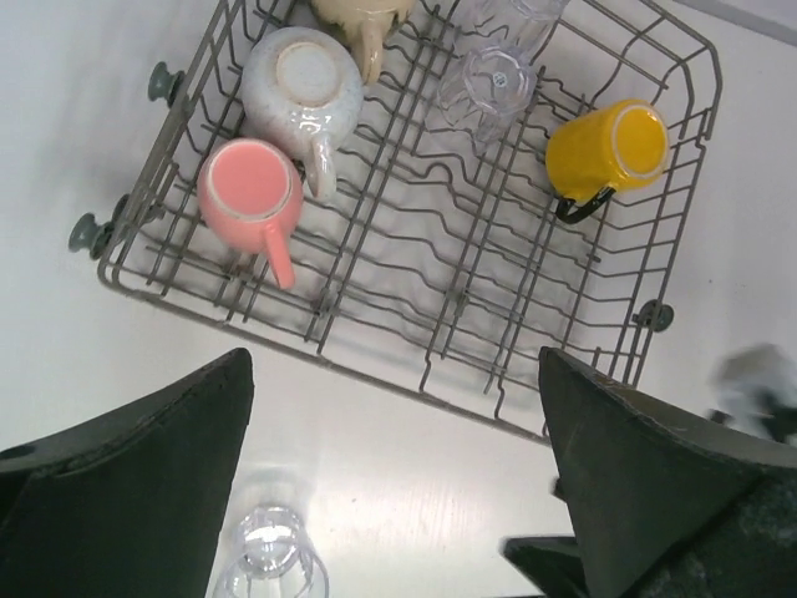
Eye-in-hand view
### To bring the pink cup to the rack at (441, 270), is the motion to the right or to the left in the image? Format: JSON
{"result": "right"}

### Would translating the gripper in the image's +x direction increase its horizontal distance from the speckled white mug at (303, 86)? Format: JSON
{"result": true}

### In this wrist camera shot, should the cream ceramic mug at (364, 24) be moved to the right or to the left to line up with the gripper? Format: JSON
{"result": "right"}

### Getting the pink cup to the yellow mug at (613, 150) means moving it which way on screen, right or left? Format: JSON
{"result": "right"}

### If we drive the gripper forward 50 centimeters, do the fingertips go past the point where they'd be even with the pink cup? Format: JSON
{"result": true}

### Quick check: if the gripper pushes 81 centimeters straight ahead, do the fingertips go beyond the cream ceramic mug at (364, 24)? Format: JSON
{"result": true}

